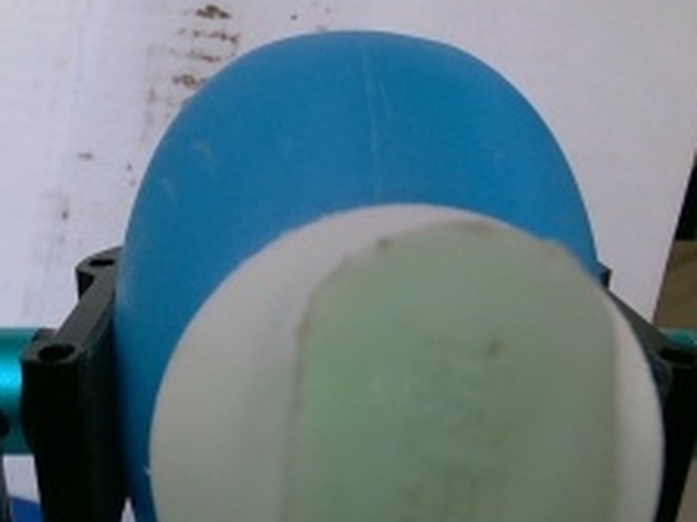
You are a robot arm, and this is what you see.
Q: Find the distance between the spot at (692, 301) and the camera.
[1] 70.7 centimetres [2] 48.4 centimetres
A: [2]
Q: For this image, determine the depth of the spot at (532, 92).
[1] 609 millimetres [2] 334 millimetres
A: [2]
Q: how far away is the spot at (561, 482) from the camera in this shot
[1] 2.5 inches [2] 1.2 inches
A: [1]
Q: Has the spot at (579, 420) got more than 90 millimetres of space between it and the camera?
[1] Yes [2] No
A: [2]
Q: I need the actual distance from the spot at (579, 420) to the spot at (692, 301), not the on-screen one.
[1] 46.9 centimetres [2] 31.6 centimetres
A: [1]
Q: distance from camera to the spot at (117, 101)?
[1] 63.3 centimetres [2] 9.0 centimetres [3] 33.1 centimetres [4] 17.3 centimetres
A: [3]
